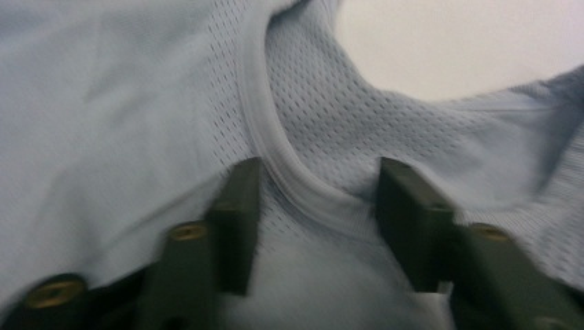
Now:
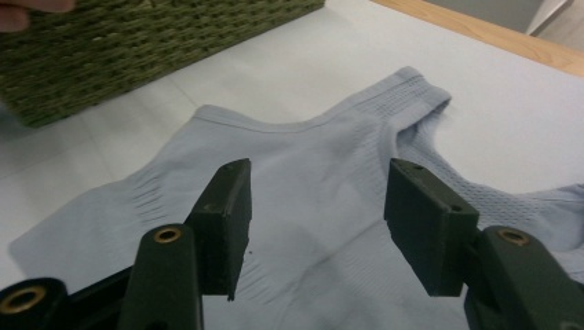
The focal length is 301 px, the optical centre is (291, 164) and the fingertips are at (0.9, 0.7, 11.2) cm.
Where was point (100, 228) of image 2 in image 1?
out of view
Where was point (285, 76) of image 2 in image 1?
out of view
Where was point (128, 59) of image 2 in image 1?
out of view
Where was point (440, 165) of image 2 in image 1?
[332, 56]
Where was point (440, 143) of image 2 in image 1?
[344, 17]
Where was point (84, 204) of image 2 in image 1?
out of view
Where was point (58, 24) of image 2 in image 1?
out of view
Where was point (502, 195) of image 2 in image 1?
[422, 108]
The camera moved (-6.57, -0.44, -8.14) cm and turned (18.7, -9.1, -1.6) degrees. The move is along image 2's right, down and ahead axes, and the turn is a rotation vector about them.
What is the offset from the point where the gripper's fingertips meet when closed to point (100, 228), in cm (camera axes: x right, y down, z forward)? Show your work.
Same point in image 1: out of view, so can't triangulate
Depth by eye ≈ 19.9 cm
Right of the camera ≈ -12.8 cm
Down from the camera ≈ 4.3 cm
Offset = (right, down, depth) - fingertips = (-12.8, 4.3, 19.9) - (0.9, 0.7, 11.2) = (-13.7, 3.6, 8.7) cm
If I closed now, would that point be between the fingertips? no
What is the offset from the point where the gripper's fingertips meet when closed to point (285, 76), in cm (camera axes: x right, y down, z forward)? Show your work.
Same point in image 1: out of view, so can't triangulate
Depth by eye ≈ 31.1 cm
Right of the camera = (x - centre x) * depth / focal length = (285 - 291) * 31.1 / 301 = -0.6 cm
Down from the camera = (y - centre y) * depth / focal length = (76 - 164) * 31.1 / 301 = -9.1 cm
Offset = (right, down, depth) - fingertips = (-0.6, -9.1, 31.1) - (0.9, 0.7, 11.2) = (-1.5, -9.8, 19.9) cm
If I closed now, would that point be between the fingertips? no
